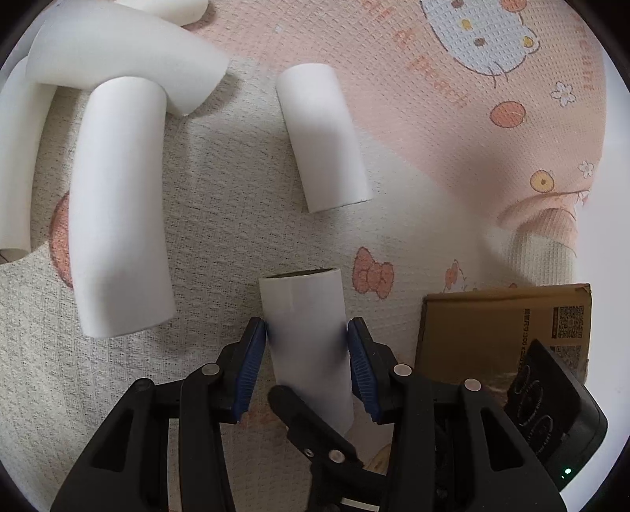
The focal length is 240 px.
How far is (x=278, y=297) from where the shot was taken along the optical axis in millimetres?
106

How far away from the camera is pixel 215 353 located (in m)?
0.111

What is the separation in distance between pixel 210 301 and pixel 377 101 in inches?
9.48

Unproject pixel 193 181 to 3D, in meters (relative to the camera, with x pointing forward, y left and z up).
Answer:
(0.108, 0.059, 0.041)

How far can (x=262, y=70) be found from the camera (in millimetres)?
129

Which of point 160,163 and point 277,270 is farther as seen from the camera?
point 277,270

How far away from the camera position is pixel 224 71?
3.19 inches

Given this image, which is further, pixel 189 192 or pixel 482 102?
pixel 482 102

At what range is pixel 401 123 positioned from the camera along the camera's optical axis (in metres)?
0.231

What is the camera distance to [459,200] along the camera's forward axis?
0.327m

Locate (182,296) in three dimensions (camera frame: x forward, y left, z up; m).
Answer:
(0.104, 0.061, -0.016)

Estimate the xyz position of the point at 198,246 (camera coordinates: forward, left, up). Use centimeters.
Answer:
(11.0, 5.5, 0.8)

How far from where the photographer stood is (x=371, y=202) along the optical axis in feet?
0.628

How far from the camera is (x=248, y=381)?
3.17 inches

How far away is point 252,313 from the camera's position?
0.126 metres

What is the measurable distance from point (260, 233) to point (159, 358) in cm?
8.5

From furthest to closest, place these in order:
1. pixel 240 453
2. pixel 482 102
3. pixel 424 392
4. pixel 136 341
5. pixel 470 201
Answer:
pixel 470 201 > pixel 482 102 > pixel 240 453 > pixel 136 341 > pixel 424 392

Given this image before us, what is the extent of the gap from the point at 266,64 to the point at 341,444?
0.233 metres

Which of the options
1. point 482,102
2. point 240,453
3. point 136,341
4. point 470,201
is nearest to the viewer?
point 136,341

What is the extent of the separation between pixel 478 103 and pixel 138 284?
0.378 m

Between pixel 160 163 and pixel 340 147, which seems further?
pixel 340 147

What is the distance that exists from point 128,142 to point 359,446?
263mm

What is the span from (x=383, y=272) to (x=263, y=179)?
0.403 ft
